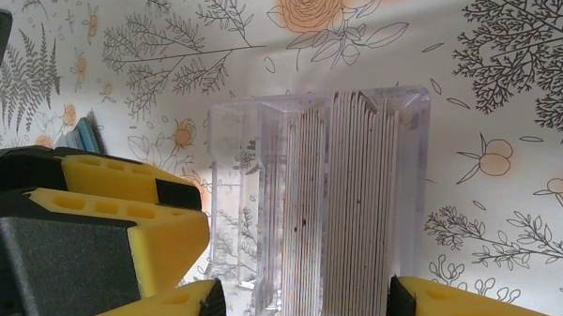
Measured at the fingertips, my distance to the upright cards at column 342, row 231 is 0.023 metres.
